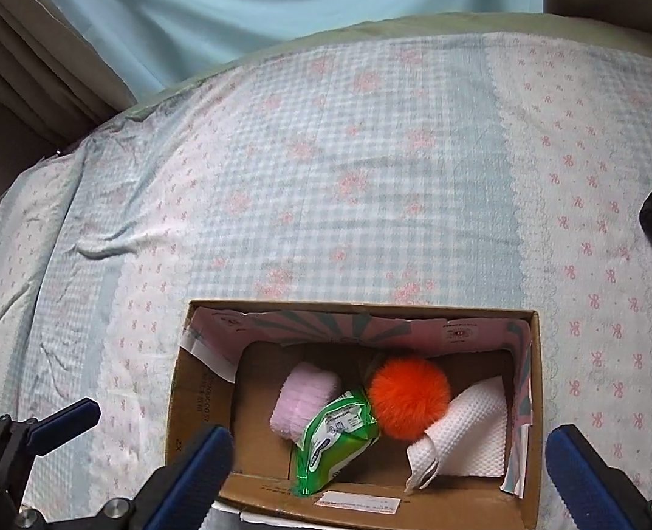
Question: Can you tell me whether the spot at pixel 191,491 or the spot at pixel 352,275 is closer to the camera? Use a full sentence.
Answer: Between the spot at pixel 352,275 and the spot at pixel 191,491, the nearer to the camera turns out to be the spot at pixel 191,491.

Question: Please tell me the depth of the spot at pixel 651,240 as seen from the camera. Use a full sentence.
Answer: The z-distance from the camera to the spot at pixel 651,240 is 30.6 cm.

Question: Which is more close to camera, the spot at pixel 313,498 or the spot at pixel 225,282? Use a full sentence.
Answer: Of the spot at pixel 313,498 and the spot at pixel 225,282, the camera is closer to the spot at pixel 313,498.

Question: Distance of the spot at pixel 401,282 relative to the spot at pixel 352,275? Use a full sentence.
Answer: The spot at pixel 352,275 and the spot at pixel 401,282 sit about 5.7 cm from each other.

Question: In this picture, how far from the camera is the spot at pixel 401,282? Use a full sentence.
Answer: The spot at pixel 401,282 has a depth from the camera of 39.8 cm.

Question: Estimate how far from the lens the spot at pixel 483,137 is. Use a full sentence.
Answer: The spot at pixel 483,137 sits 43.9 cm from the camera.

